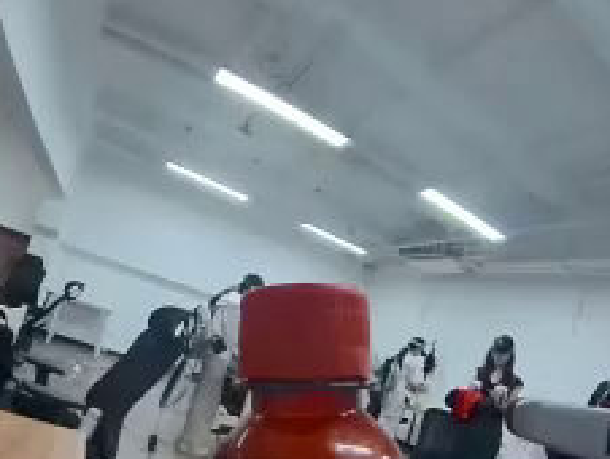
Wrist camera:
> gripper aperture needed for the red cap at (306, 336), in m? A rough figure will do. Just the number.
0.03
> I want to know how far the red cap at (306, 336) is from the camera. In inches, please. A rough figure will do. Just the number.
4
